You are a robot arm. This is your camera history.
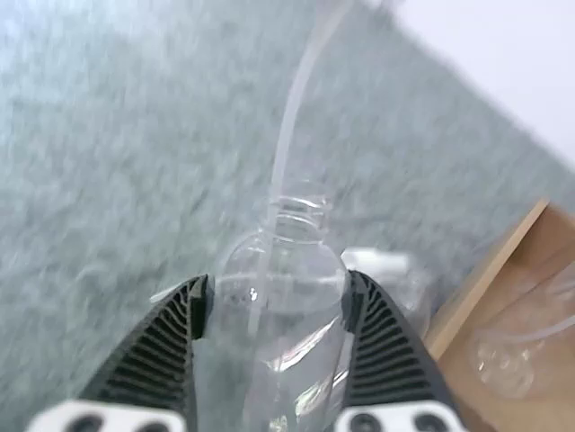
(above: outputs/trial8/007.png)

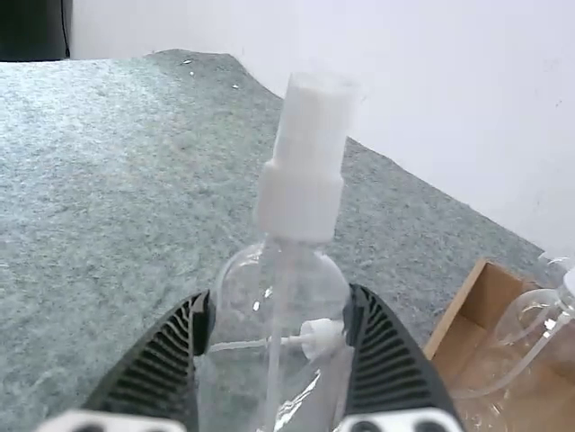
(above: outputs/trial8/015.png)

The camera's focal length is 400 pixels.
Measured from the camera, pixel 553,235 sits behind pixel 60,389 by 20.7 cm.
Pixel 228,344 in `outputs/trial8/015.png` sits 12.1 cm from the camera.
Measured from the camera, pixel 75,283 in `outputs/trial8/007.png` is 20.5 cm away.
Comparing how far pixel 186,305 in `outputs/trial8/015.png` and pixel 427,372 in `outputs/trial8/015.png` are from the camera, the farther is pixel 186,305 in `outputs/trial8/015.png`.
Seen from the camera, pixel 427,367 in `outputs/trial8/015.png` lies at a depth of 9.1 cm.
